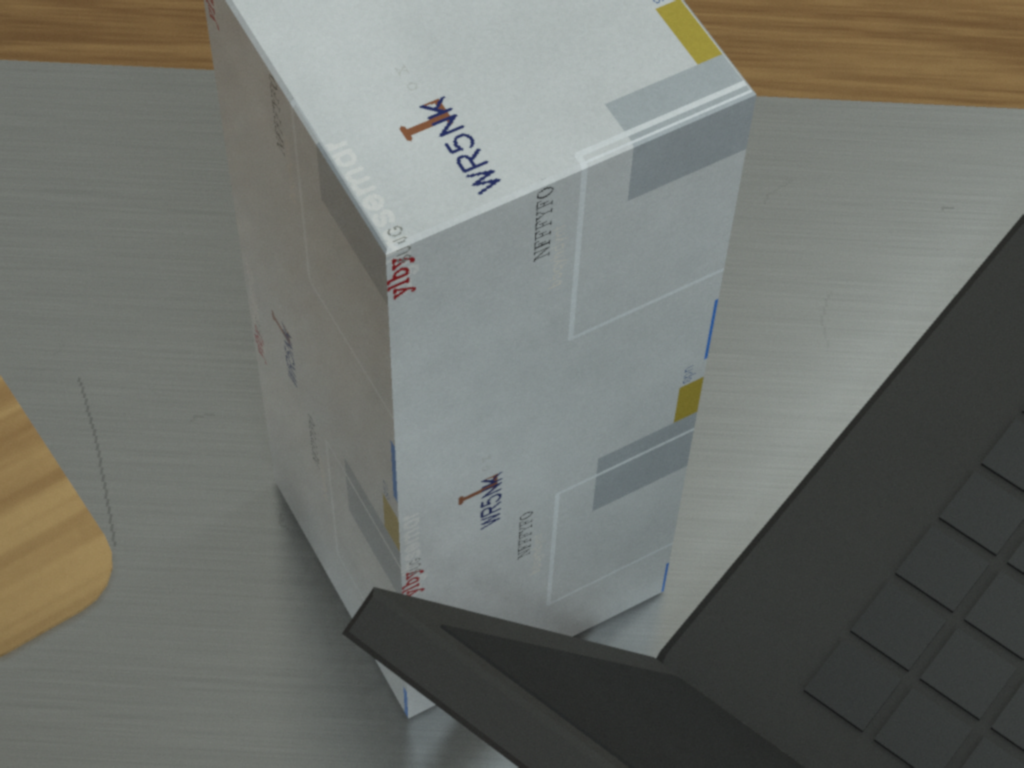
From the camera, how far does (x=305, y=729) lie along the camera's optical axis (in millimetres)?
493

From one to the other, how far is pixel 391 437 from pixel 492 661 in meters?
0.090

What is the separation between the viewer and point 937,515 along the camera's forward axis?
512mm

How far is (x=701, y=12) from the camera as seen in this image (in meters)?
1.584

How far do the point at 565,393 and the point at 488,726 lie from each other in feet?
0.396

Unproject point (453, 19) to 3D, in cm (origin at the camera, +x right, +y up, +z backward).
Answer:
(-1.0, 6.1, -36.0)

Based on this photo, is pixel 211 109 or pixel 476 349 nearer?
pixel 476 349

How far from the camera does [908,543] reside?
0.508m

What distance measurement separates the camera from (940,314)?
21.43 inches

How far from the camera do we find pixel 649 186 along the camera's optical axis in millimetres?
360

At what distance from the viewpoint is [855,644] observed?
49.4cm

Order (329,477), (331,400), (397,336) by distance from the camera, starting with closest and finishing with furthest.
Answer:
(397,336) → (331,400) → (329,477)

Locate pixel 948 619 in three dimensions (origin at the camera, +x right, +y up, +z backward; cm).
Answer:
(10.1, -5.5, -49.8)

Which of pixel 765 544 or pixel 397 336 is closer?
pixel 397 336

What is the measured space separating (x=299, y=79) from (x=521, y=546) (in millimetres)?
134

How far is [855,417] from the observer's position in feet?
1.731

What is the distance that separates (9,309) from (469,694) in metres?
0.291

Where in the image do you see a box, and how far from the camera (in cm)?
(482, 285), 35.8 cm
